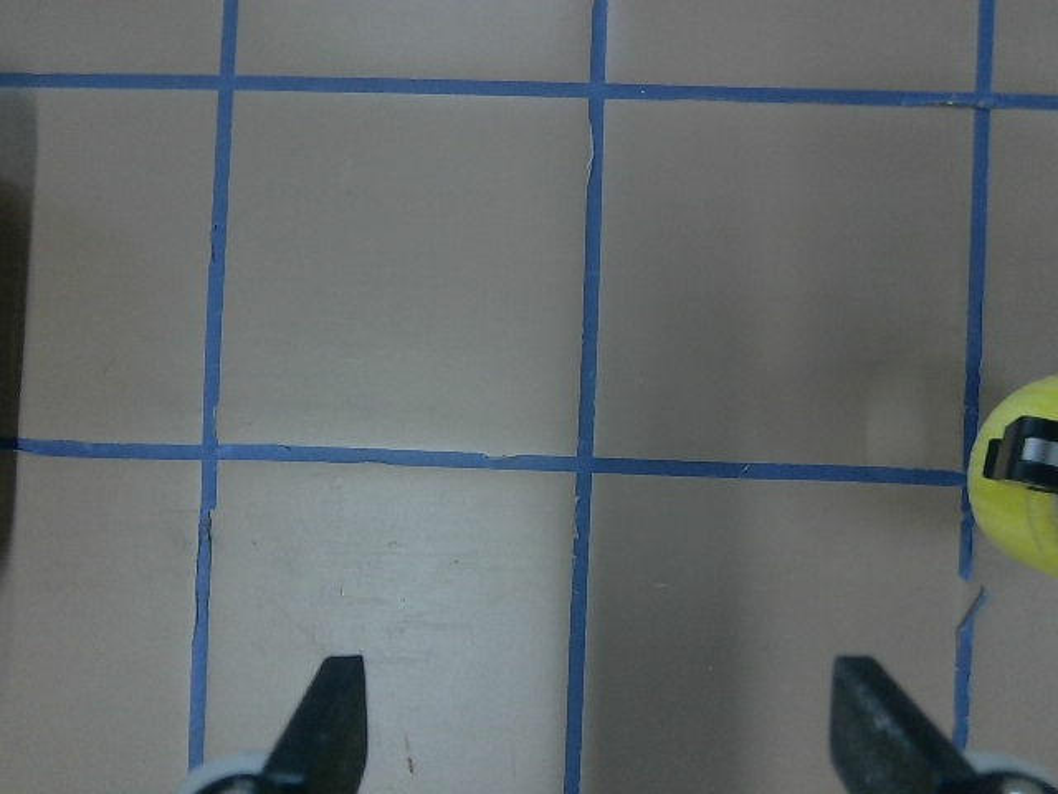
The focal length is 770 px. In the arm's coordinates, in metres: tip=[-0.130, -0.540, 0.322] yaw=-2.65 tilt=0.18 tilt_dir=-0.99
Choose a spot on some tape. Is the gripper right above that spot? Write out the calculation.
Tape: at (1020, 480)
Where the gripper would land: (567, 523)
Error right in the image ≈ 0.195 m
Error up in the image ≈ 0.029 m
Image right, in the arm's axes = (cos(yaw), sin(yaw)) = (cos(-2.65), sin(-2.65)) = (-0.882, -0.472)
Image up, in the arm's axes = (-sin(yaw), cos(yaw)) = (0.472, -0.882)
Move = error right · image right + error up · image up = 0.195 · (-0.882, -0.472) + 0.029 · (0.472, -0.882) = (-0.158, -0.118) m
Target = tip + move = (-0.130, -0.540) + (-0.158, -0.118) = (-0.288, -0.658) m
Distance to move = √((-0.158)² + (-0.118)²) = 0.197 m
Lined up (within 0.02 m)? 0.197 ≥ 0.02, so no
